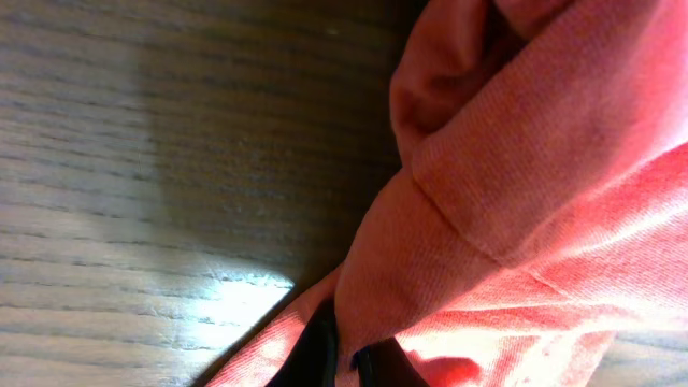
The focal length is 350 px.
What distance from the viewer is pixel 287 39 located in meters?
0.073

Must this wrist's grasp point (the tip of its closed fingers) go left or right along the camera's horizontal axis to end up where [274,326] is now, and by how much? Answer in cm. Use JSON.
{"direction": "left", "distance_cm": 1.9}

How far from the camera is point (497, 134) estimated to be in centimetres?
7.2

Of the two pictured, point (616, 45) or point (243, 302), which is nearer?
point (616, 45)

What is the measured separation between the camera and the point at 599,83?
0.069 meters

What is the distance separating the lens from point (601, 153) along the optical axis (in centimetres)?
7.6

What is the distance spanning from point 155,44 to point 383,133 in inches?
2.05

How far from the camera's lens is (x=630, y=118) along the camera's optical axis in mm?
75

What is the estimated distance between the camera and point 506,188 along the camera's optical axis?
0.075 m

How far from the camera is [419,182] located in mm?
78

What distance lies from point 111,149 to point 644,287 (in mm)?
148

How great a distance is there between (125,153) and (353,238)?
0.190 ft

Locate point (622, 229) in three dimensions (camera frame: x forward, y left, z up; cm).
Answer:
(9.3, -7.4, -0.9)

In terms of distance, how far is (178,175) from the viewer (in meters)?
0.080

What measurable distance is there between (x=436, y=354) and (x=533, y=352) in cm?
3.5

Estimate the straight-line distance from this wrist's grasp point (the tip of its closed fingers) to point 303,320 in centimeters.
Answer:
1.1

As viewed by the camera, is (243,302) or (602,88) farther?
(243,302)

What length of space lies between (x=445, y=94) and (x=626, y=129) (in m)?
0.040

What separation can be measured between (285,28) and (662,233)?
116 mm

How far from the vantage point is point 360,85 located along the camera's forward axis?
0.079 m

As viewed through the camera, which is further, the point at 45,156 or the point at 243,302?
the point at 243,302

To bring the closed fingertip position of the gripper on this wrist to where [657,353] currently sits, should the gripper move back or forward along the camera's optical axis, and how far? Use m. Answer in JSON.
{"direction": "forward", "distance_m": 0.048}

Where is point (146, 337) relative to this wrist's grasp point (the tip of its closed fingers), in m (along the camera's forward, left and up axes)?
(0.002, 0.055, -0.006)

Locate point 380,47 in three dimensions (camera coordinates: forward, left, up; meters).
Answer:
(0.077, -0.007, 0.032)

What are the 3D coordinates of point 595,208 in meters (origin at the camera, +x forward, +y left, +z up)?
(0.087, -0.063, -0.003)
